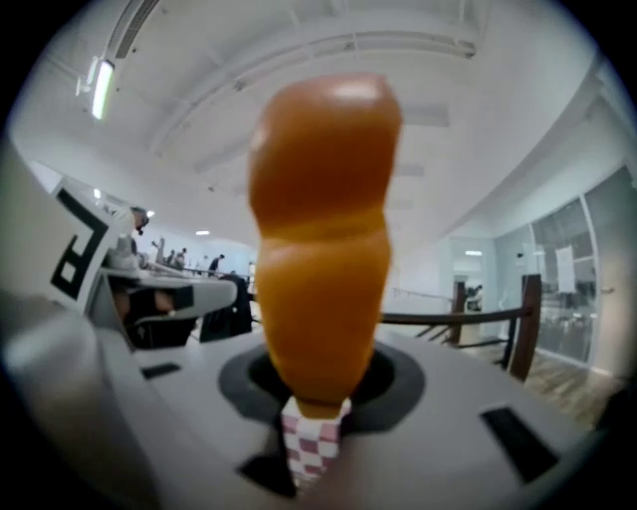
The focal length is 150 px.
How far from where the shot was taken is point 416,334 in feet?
6.580

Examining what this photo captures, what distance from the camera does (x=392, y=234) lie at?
591.0 cm
